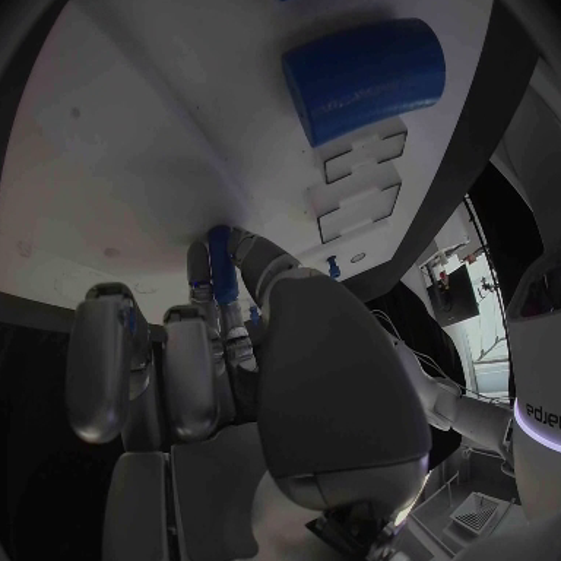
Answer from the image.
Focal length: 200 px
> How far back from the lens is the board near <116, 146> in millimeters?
56
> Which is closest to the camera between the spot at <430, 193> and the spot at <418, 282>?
spot at <430, 193>
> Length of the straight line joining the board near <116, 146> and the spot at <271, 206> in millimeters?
104
